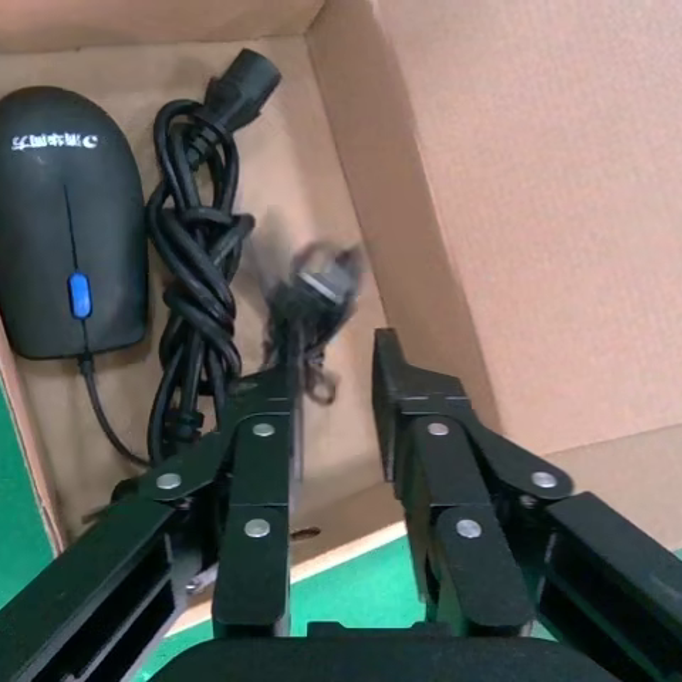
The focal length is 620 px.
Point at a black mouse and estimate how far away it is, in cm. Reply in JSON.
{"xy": [56, 183], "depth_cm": 22.7}
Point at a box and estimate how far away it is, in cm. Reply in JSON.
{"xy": [604, 169], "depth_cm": 25.5}
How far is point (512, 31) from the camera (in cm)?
26.0
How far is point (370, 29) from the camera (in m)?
0.281
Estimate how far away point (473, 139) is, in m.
0.267
